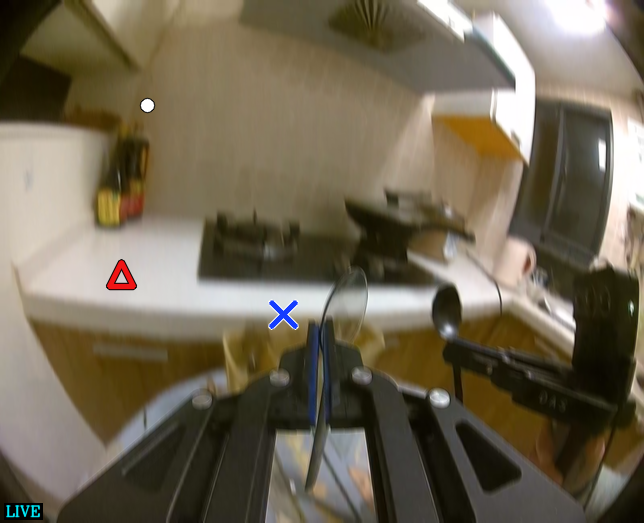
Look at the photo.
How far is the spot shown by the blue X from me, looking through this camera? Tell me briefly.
I'd say 14.2 inches.
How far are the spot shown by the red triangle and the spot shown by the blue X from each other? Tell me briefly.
About 11.4 inches apart.
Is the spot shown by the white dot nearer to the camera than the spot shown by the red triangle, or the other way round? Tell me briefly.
Closer: the spot shown by the red triangle
